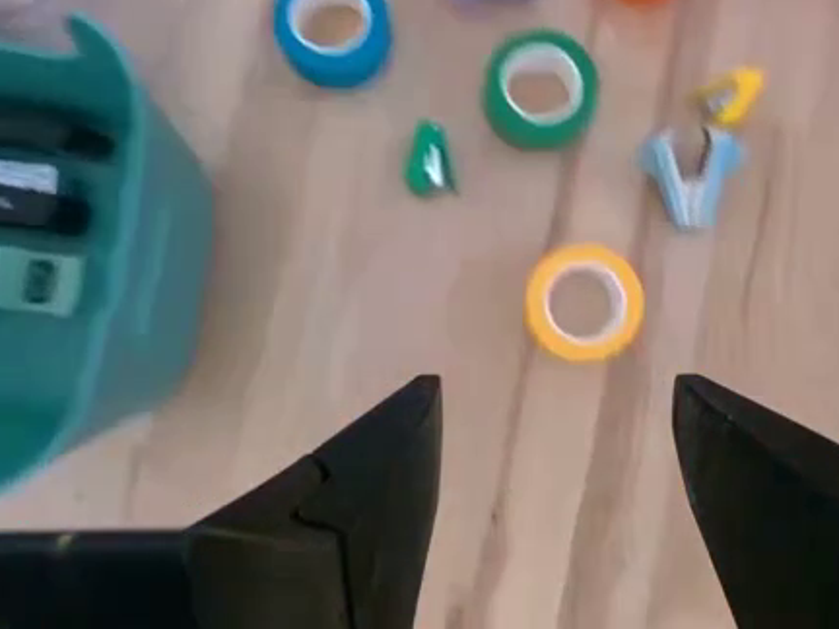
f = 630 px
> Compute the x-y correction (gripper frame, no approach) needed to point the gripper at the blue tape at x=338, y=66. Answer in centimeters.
9.5 left / 5.1 up
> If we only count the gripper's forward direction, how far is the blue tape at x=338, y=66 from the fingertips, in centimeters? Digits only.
25.7
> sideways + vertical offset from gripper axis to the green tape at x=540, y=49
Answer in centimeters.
1.3 right / 6.0 up
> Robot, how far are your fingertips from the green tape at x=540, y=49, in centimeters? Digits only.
27.5
